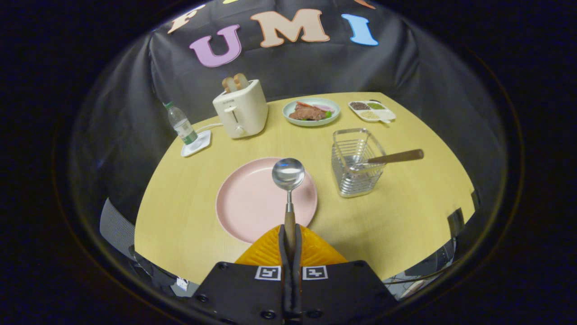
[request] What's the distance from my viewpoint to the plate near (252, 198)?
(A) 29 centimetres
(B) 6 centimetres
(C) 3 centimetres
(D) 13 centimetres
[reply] (A)
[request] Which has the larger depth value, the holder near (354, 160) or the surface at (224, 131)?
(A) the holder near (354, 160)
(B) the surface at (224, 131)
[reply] (B)
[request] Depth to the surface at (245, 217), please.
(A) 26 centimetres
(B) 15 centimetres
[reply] (A)
